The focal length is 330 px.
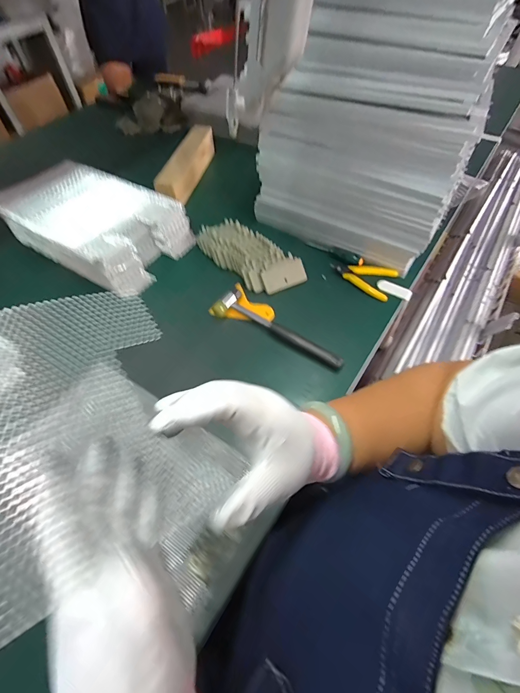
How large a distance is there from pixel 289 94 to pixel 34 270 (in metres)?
0.59

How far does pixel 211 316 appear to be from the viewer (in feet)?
1.94

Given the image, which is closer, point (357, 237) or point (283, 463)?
point (283, 463)

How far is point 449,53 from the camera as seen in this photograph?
41.9cm

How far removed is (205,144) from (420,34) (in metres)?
0.54

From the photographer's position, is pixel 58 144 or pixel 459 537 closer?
pixel 459 537

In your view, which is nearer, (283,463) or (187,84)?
(283,463)

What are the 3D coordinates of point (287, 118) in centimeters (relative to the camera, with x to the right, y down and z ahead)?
(4.4, -37.6, 54.8)

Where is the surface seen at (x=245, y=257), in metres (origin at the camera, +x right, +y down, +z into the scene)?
(-0.026, -0.166, 0.621)

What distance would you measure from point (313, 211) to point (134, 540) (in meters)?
0.60

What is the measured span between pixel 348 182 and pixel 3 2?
2.43 meters

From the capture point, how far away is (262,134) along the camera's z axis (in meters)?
0.59

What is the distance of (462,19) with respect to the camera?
396mm

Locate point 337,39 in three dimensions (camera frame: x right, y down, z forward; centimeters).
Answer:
(11.0, -43.6, 47.3)

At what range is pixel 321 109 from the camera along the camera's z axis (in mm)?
510

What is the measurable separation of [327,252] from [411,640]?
0.61 meters

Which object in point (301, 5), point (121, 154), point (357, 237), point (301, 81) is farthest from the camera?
point (121, 154)

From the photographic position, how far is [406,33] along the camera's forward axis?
43.1 cm

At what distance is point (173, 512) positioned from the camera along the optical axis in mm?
255

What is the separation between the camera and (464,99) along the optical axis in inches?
17.12

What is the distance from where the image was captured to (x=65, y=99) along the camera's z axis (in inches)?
78.62

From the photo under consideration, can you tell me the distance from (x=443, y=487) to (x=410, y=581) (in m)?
0.07

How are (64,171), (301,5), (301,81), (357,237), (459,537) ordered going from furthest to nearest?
(64,171) → (357,237) → (301,81) → (301,5) → (459,537)
